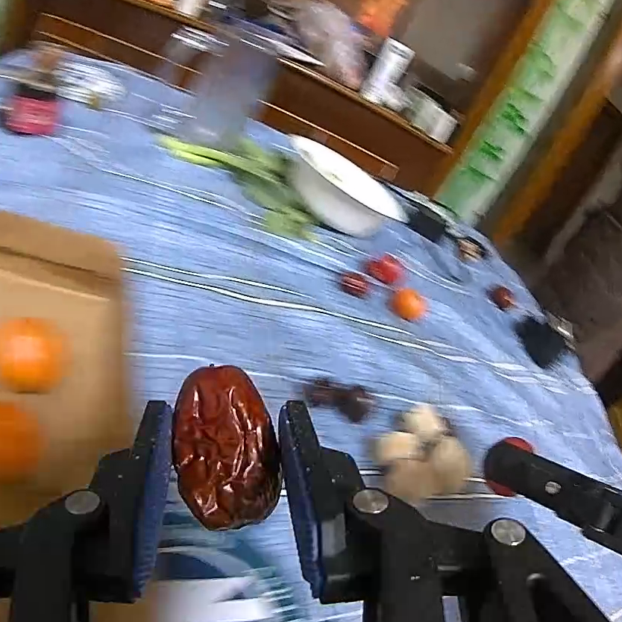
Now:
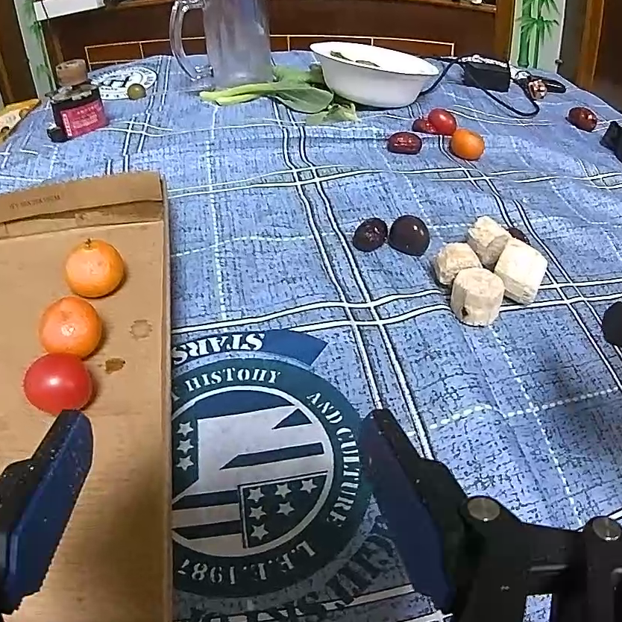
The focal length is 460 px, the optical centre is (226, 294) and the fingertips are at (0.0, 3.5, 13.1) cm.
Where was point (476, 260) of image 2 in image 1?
[413, 453]
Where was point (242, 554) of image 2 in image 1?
out of view
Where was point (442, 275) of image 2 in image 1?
[380, 459]
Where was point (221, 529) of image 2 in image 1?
out of view
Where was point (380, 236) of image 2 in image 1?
[327, 397]
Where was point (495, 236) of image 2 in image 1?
[433, 430]
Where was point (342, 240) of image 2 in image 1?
[288, 387]
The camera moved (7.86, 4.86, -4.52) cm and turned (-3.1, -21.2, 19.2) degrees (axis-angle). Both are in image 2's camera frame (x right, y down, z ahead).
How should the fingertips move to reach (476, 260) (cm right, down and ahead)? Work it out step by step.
Match in image 1: (413, 453)
Lens distortion: significant, but it mostly cancels in the depth
Without the rotation = (413, 453) rotated by (3.1, 21.2, -19.2) degrees = (707, 345)
Disparity in x = 707 - 476 = 231 px
Pixels from centre = 707 - 226 = 481 px
Depth = (focal length * move right - pixels from centre * move ahead) / disparity = (460 * 7.86 - 481 * (-4.52)) / 231 = (3615.6 - (-2174.12)) / 231 = 5789.72 / 231 = 25.1 cm
Right of the camera ≈ 15.2 cm
Down from the camera ≈ -2.1 cm
Offset = (right, down, depth) - fingertips = (15.2, -2.1, 25.1) - (0.0, 3.5, 13.1) = (15.2, -5.6, 12.0) cm
If I closed now, would that point be between the fingertips? no
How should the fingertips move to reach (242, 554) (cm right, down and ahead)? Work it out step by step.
Match in image 1: out of view, so can't triangulate
Estimated depth ≈ 16.0 cm
Right of the camera ≈ 0.6 cm
Down from the camera ≈ 10.2 cm
Offset = (right, down, depth) - fingertips = (0.6, 10.2, 16.0) - (0.0, 3.5, 13.1) = (0.6, 6.7, 2.9) cm
If I closed now, would that point be between the fingertips? no
